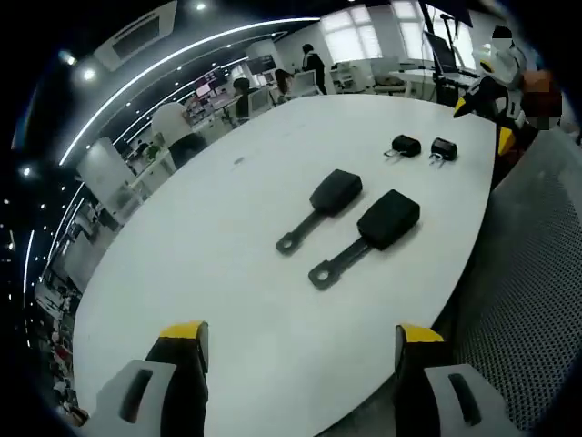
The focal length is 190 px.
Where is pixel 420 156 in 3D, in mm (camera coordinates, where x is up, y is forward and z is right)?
(141, 289, 225)

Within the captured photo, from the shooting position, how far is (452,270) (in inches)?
6.27

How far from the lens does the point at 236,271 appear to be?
245 mm

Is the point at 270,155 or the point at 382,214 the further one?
the point at 270,155

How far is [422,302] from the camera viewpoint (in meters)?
0.15

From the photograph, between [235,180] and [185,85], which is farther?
[185,85]

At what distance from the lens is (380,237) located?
0.655 ft

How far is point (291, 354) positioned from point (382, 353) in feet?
0.28

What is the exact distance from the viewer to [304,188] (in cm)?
31.7

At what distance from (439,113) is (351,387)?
69.6cm

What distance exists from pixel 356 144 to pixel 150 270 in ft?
1.65

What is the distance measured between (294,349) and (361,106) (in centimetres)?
68.8

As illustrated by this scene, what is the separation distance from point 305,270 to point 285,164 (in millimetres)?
257

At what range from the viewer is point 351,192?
265mm

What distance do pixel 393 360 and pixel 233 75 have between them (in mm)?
4688

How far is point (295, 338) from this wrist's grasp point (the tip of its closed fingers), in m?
0.07

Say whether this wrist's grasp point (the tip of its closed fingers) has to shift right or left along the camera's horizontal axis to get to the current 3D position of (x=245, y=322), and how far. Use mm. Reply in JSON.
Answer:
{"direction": "left", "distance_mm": 63}

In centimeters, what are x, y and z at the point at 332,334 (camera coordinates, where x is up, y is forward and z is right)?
(-9.7, 16.4, 3.1)

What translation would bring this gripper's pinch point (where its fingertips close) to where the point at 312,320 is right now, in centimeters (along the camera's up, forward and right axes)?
(-3.0, 6.2, 0.9)

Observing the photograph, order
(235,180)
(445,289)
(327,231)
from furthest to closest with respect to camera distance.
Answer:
(235,180) → (327,231) → (445,289)

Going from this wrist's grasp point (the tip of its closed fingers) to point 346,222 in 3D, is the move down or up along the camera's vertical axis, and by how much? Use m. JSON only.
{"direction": "up", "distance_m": 0.071}

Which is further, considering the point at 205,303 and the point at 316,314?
the point at 205,303

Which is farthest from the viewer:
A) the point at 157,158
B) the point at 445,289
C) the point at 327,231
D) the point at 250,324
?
the point at 157,158

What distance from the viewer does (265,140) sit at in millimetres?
529

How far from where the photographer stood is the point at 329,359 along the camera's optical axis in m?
0.15

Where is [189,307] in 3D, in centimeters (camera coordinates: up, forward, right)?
(-10.4, 22.3, -15.3)

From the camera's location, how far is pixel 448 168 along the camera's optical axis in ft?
0.82
